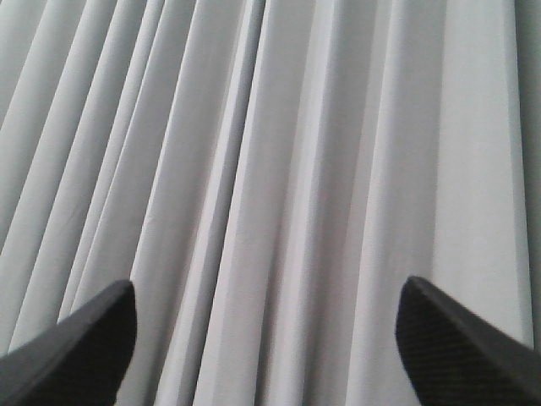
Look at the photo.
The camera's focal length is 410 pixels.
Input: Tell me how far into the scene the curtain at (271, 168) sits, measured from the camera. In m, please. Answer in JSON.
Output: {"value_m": 0.736}
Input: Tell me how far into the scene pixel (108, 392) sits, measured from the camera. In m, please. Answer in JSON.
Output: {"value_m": 0.095}
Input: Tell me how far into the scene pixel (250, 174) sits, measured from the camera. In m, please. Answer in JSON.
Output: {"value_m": 0.713}
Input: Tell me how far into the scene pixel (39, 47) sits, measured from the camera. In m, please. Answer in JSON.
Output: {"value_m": 0.990}
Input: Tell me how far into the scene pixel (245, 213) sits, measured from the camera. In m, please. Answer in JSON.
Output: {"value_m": 0.695}
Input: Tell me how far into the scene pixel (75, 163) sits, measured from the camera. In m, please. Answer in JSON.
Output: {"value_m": 0.852}
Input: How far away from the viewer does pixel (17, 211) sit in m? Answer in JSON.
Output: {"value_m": 0.859}
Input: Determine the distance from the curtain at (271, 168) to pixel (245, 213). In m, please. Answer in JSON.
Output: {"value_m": 0.098}
